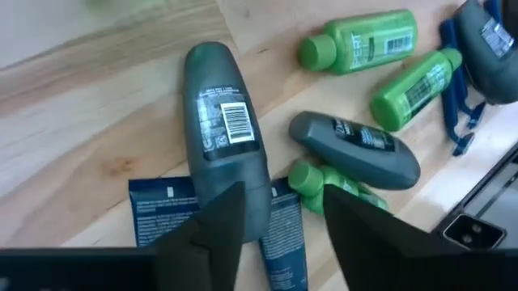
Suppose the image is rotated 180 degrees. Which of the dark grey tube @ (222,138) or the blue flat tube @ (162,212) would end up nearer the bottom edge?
The dark grey tube
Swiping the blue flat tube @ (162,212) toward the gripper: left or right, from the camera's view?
Right
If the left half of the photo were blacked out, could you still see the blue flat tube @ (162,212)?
No
